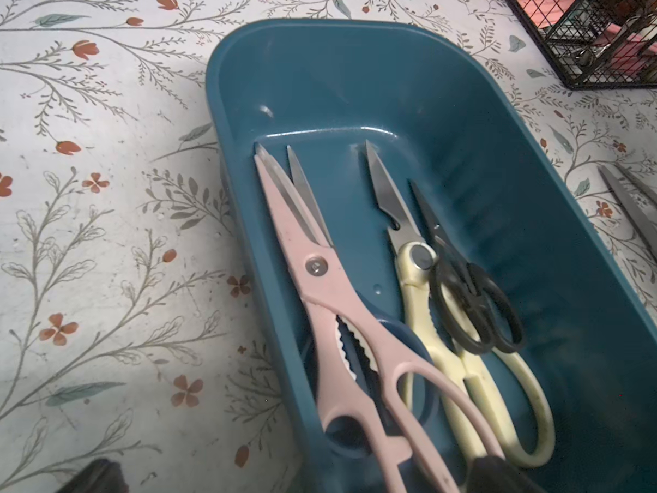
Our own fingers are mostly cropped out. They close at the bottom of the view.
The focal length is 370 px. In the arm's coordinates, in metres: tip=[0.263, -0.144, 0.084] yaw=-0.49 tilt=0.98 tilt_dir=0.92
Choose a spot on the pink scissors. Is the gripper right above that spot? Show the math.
Pink scissors: pixel (330, 299)
Going straight down, the gripper lands at: (254, 476)
Error right in the image ≈ 0.031 m
Error up in the image ≈ 0.071 m
Image right, in the arm's axes = (cos(yaw), sin(yaw)) = (cos(-0.49), sin(-0.49)) = (0.882, -0.471)
Image up, in the arm's axes = (-sin(yaw), cos(yaw)) = (0.471, 0.882)
Move = error right × image right + error up × image up = 0.031 × (0.882, -0.471) + 0.071 × (0.471, 0.882) = (0.061, 0.048) m
New position = tip + move = (0.263, -0.144) + (0.061, 0.048) = (0.324, -0.096) m
Length of the move = √(0.061² + 0.048²) = 0.078 m
Lined up (within 0.02 m)? 0.078 ≥ 0.02, so no
